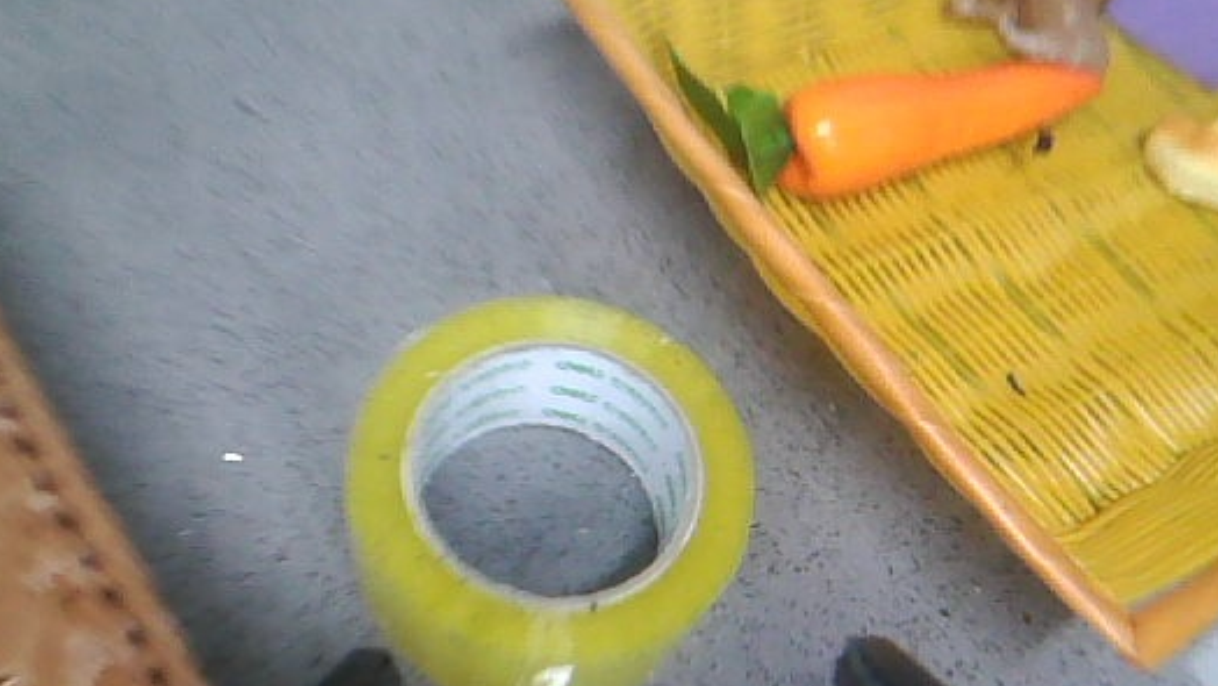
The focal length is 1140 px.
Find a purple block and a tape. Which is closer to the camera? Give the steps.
Purple block: pixel (1207, 5), depth ≈ 45.7 cm
Tape: pixel (577, 366), depth ≈ 33.3 cm
Comparison: 33.3 < 45.7
Closer to the camera: tape
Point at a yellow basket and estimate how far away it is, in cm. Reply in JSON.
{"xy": [1098, 349], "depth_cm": 40.9}
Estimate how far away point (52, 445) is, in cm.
26.9
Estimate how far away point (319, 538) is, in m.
0.34
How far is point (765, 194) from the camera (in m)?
0.41
